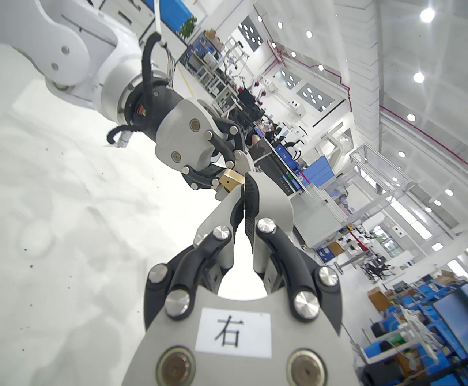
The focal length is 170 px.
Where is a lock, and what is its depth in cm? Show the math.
Location: (229, 180)
Edge pixels: (223, 185), (238, 173)
Size in pixels = sqrt((238 - 223)^2 + (185 - 173)^2) = 19 px
Physical size: about 1.9 cm
Depth = focal length * physical size / size in pixels = 170 * 1.9 / 19 = 17.0 cm
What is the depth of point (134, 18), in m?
1.21
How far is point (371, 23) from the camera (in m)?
3.03
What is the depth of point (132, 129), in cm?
16.8
